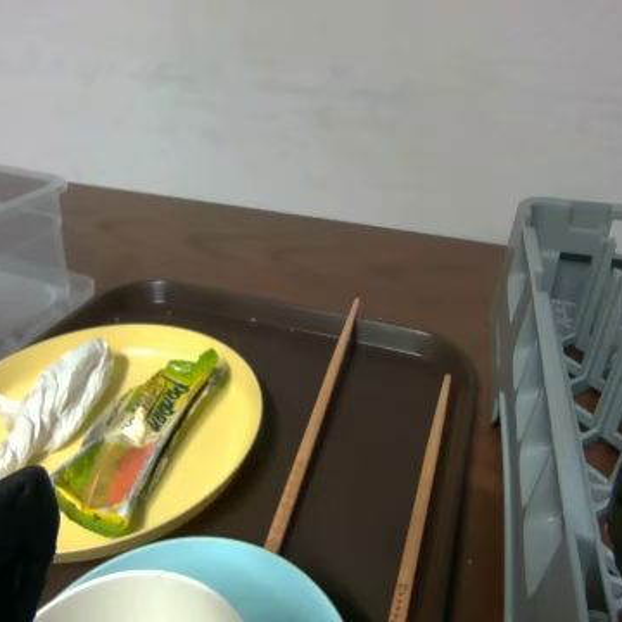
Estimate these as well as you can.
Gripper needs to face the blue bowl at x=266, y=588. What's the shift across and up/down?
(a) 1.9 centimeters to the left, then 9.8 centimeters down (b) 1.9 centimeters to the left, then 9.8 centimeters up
a
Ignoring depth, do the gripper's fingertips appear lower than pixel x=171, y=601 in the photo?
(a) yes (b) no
b
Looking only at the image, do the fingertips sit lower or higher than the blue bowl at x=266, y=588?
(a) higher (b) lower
a
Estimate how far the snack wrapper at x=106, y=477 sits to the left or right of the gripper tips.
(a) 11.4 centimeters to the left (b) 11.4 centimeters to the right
a
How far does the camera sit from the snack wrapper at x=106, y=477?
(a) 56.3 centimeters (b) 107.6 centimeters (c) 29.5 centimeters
c
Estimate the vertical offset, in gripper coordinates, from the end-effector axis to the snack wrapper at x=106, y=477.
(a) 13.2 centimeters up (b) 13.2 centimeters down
b
